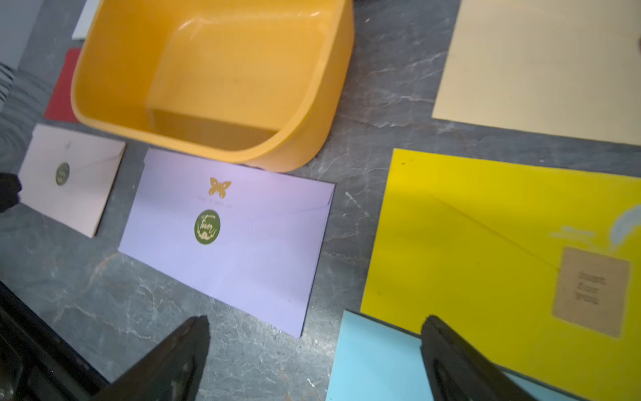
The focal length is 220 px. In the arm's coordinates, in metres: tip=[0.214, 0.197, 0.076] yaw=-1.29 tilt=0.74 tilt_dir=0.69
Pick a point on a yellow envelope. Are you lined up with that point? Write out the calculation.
Yellow envelope: pixel (479, 224)
Spot straight below the gripper: (349, 297)
Offset right in the picture ≈ 0.084 m
Offset up in the picture ≈ 0.046 m
Picture right, in the arm's axes = (cos(yaw), sin(yaw)) = (cos(-1.29), sin(-1.29)) = (0.277, -0.961)
Picture up, in the arm's axes = (-sin(yaw), cos(yaw)) = (0.961, 0.277)
Move = offset right · picture right + offset up · picture up = 0.084 · (0.277, -0.961) + 0.046 · (0.961, 0.277) = (0.067, -0.068) m
Goal = tip + move = (0.214, 0.197) + (0.067, -0.068) = (0.281, 0.129) m
Length of the move = √(0.067² + (-0.068)²) = 0.095 m
Lined up (within 0.02 m)? 0.095 ≥ 0.02, so no
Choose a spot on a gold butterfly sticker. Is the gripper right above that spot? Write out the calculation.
Gold butterfly sticker: pixel (219, 187)
Spot straight below the gripper: (349, 297)
Offset right in the picture ≈ -0.121 m
Offset up in the picture ≈ 0.083 m
Picture right, in the arm's axes = (cos(yaw), sin(yaw)) = (cos(-1.29), sin(-1.29)) = (0.277, -0.961)
Picture up, in the arm's axes = (-sin(yaw), cos(yaw)) = (0.961, 0.277)
Move = offset right · picture right + offset up · picture up = -0.121 · (0.277, -0.961) + 0.083 · (0.961, 0.277) = (0.046, 0.139) m
Goal = tip + move = (0.214, 0.197) + (0.046, 0.139) = (0.260, 0.336) m
Length of the move = √(0.046² + 0.139²) = 0.146 m
Lined up (within 0.02 m)? 0.146 ≥ 0.02, so no
